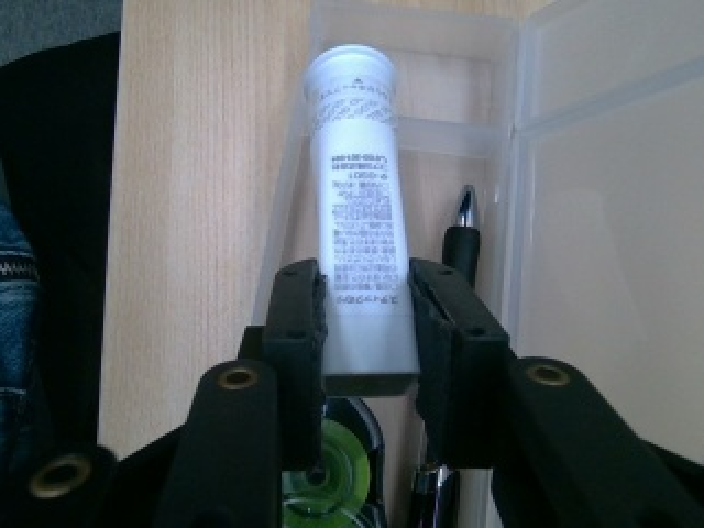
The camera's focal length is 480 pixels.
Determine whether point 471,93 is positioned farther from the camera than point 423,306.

Yes

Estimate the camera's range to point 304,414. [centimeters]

Depth: 7.4 centimeters.

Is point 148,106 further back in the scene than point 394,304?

Yes

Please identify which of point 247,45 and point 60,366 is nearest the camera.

point 247,45

